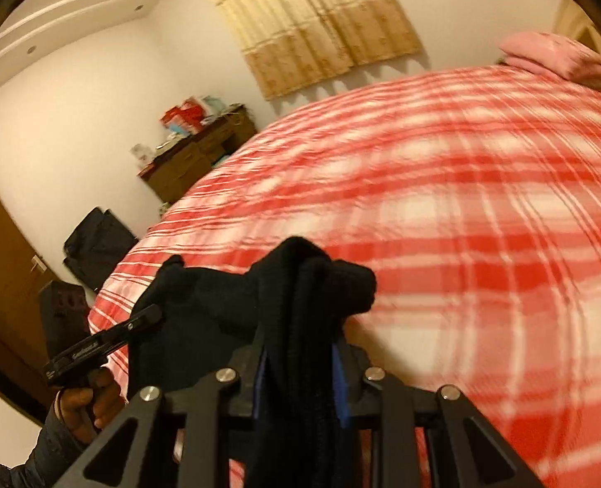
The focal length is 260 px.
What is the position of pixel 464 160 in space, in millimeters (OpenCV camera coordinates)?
(224, -119, 282)

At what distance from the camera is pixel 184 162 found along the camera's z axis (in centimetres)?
178.0

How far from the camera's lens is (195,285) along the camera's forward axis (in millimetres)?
217

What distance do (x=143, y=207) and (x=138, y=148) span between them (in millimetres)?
534

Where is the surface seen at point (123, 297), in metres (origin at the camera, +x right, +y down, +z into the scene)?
(-0.377, 0.108, 0.436)

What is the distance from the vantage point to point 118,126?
171.2 cm

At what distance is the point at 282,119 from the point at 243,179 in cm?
84.2

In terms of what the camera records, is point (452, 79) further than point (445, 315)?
Yes

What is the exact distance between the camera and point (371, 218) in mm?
281

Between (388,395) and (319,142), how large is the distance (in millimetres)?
621

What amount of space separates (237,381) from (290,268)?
0.047m

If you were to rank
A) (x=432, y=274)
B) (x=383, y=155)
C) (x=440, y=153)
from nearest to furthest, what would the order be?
(x=432, y=274) < (x=440, y=153) < (x=383, y=155)

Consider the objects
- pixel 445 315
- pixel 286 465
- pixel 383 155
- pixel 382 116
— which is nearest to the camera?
pixel 286 465

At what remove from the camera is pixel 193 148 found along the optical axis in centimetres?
183.8

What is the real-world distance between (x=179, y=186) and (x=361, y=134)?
175.9 centimetres

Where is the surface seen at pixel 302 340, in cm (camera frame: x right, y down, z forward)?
(0.1, 3.5, 8.9)

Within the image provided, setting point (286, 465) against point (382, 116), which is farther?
point (382, 116)

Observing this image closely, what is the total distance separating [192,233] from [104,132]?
211.9cm

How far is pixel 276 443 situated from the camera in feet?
0.246

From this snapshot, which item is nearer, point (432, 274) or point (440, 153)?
point (432, 274)

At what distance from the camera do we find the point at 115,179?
1.733 m

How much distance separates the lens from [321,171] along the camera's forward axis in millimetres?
450

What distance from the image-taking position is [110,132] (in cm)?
165.3
